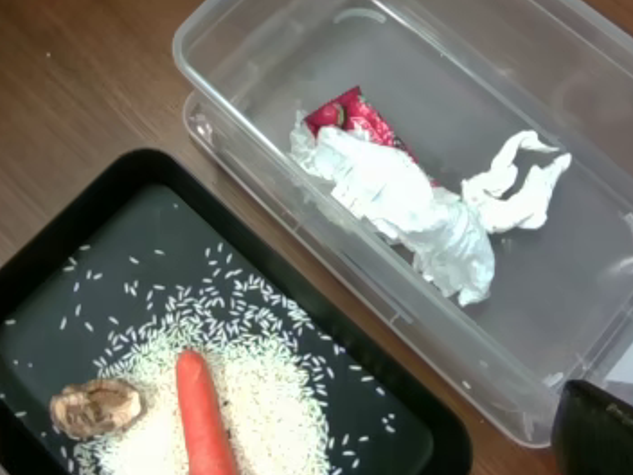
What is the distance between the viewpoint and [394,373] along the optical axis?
1.209 feet

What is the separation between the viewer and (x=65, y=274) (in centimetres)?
37.0

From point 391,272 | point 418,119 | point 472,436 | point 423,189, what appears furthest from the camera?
point 418,119

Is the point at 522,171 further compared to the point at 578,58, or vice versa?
the point at 522,171

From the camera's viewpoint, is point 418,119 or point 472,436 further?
point 418,119

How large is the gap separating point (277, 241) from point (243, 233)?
1.06 inches

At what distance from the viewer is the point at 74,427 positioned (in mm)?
317

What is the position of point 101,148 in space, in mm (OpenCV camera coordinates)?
(-151, -62, 396)

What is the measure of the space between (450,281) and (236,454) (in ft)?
0.54

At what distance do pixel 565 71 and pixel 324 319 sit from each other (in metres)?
0.22

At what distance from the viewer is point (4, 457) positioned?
13.10 inches

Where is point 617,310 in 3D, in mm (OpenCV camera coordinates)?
(196, 47, 396)

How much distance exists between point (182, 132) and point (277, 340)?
0.16 meters

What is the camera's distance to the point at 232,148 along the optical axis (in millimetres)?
371

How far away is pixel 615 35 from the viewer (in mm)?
331

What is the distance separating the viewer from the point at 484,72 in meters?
0.43

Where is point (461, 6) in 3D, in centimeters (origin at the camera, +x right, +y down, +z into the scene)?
(9.9, -15.8, 39.7)

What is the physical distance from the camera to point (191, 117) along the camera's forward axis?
1.310 feet

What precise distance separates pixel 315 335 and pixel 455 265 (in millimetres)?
97

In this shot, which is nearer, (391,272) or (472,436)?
(391,272)

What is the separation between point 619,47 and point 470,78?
0.383 feet

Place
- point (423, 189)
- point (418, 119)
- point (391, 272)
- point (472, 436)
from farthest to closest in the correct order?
point (418, 119) → point (472, 436) → point (423, 189) → point (391, 272)

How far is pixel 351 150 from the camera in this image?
0.35 meters
